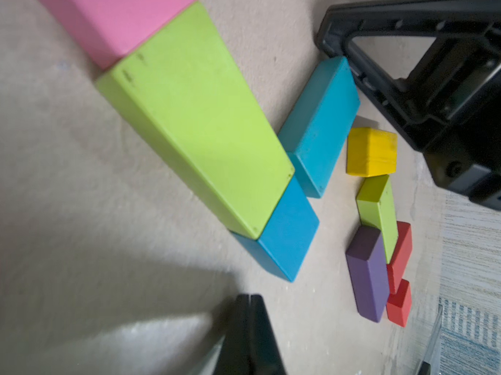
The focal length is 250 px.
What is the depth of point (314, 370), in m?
0.136
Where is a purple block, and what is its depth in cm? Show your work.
Pixel: (365, 251)
Edges: (361, 226), (376, 322)
Size in the image = sqrt((376 - 361)^2 + (322 - 226)^2) = 97 px
Real size: about 6.6 cm
Depth = focal length * real size / size in the image = 250 * 6.6 / 97 = 17.0 cm
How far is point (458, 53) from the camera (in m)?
0.110
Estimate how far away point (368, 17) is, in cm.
10.6
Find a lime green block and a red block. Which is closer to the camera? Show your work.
Lime green block: pixel (176, 88), depth: about 5.8 cm
Red block: pixel (404, 245), depth: about 21.4 cm
Compare the depths: 5.8 < 21.4
Closer: lime green block
